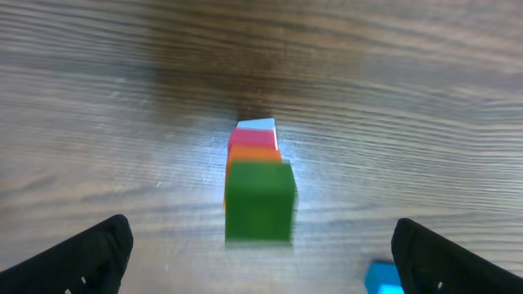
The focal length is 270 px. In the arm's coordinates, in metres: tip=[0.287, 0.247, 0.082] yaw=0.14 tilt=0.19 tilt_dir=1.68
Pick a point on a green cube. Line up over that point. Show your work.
Green cube: at (259, 202)
Spot straight below the gripper: (261, 231)
Error right in the image ~ -0.001 m
Error up in the image ~ 0.014 m
Image right, in the arm's axes = (cos(yaw), sin(yaw)) = (cos(0.14), sin(0.14)) = (0.990, 0.140)
Image up, in the arm's axes = (-sin(yaw), cos(yaw)) = (-0.140, 0.990)
Move = error right * image right + error up * image up = -0.001 * (0.990, 0.140) + 0.014 * (-0.140, 0.990) = (-0.003, 0.014) m
Goal = tip + move = (0.287, 0.247) + (-0.003, 0.014) = (0.284, 0.261) m
Length of the move = sqrt((-0.003)**2 + 0.014**2) = 0.014 m
Lined up before moving (within 0.02 m)? 0.014 < 0.02, so yes
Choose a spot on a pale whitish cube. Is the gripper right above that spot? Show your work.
Pale whitish cube: at (257, 125)
Spot straight below the gripper: (261, 231)
Error right in the image ~ -0.003 m
Error up in the image ~ 0.022 m
Image right, in the arm's axes = (cos(yaw), sin(yaw)) = (cos(0.14), sin(0.14)) = (0.990, 0.140)
Image up, in the arm's axes = (-sin(yaw), cos(yaw)) = (-0.140, 0.990)
Move = error right * image right + error up * image up = -0.003 * (0.990, 0.140) + 0.022 * (-0.140, 0.990) = (-0.006, 0.021) m
Goal = tip + move = (0.287, 0.247) + (-0.006, 0.021) = (0.281, 0.268) m
Length of the move = sqrt((-0.006)**2 + 0.021**2) = 0.022 m
Lined up (within 0.02 m)? 0.022 >= 0.02, so no
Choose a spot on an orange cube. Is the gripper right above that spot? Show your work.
Orange cube: at (254, 153)
Spot straight below the gripper: (261, 231)
Error right in the image ~ -0.003 m
Error up in the image ~ 0.019 m
Image right, in the arm's axes = (cos(yaw), sin(yaw)) = (cos(0.14), sin(0.14)) = (0.990, 0.140)
Image up, in the arm's axes = (-sin(yaw), cos(yaw)) = (-0.140, 0.990)
Move = error right * image right + error up * image up = -0.003 * (0.990, 0.140) + 0.019 * (-0.140, 0.990) = (-0.006, 0.018) m
Goal = tip + move = (0.287, 0.247) + (-0.006, 0.018) = (0.281, 0.265) m
Length of the move = sqrt((-0.006)**2 + 0.018**2) = 0.019 m
Lined up (within 0.02 m)? 0.019 < 0.02, so yes
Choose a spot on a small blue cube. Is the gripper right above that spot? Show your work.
Small blue cube: at (382, 277)
Spot straight below the gripper: (261, 231)
Error right in the image ~ 0.101 m
Error up in the image ~ -0.104 m
Image right, in the arm's axes = (cos(yaw), sin(yaw)) = (cos(0.14), sin(0.14)) = (0.990, 0.140)
Image up, in the arm's axes = (-sin(yaw), cos(yaw)) = (-0.140, 0.990)
Move = error right * image right + error up * image up = 0.101 * (0.990, 0.140) + (-0.104) * (-0.140, 0.990) = (0.115, -0.089) m
Goal = tip + move = (0.287, 0.247) + (0.115, -0.089) = (0.402, 0.158) m
Length of the move = sqrt(0.115**2 + (-0.089)**2) = 0.145 m
Lined up (within 0.02 m)? 0.145 >= 0.02, so no
